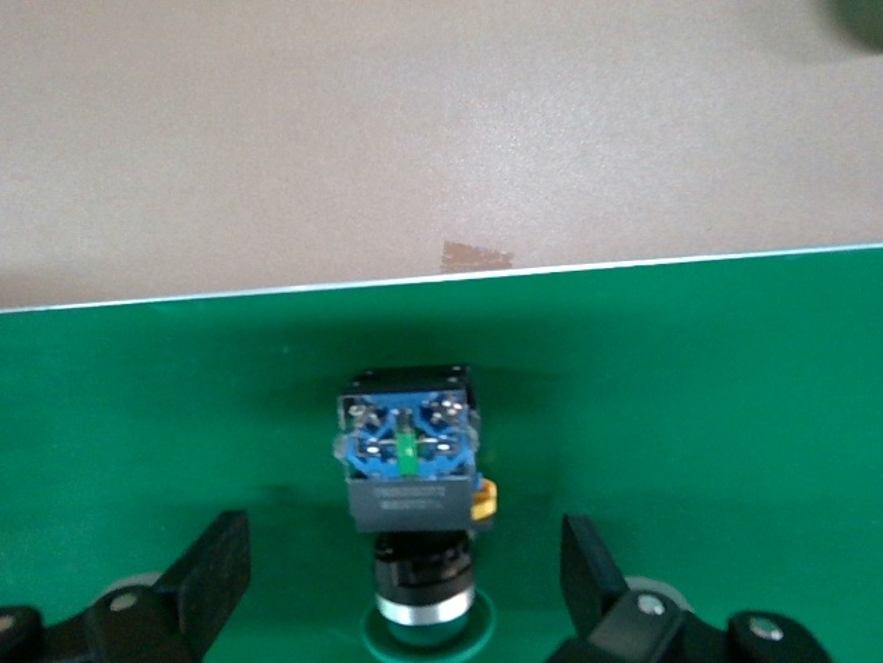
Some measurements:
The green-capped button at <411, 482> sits 3 centimeters from the gripper's fingertips.
